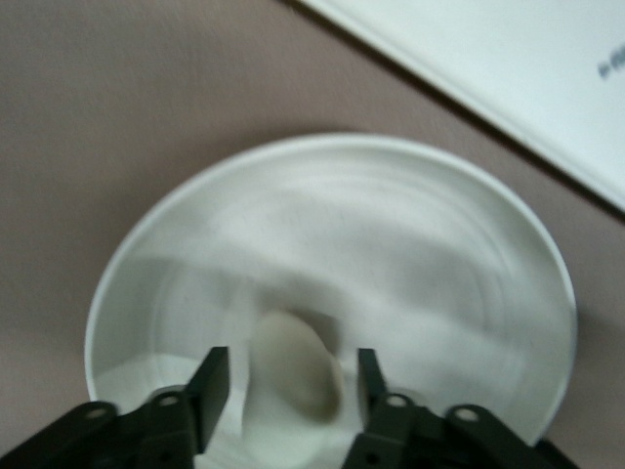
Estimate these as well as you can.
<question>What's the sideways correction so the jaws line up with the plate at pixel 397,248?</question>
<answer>For the plate at pixel 397,248: 4.6 cm to the right.</answer>
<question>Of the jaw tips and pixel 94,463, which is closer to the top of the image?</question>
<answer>The jaw tips are nearer the top of the image than pixel 94,463.</answer>
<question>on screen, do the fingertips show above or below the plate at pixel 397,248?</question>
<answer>The fingertips appear below the plate at pixel 397,248 in the photo.</answer>
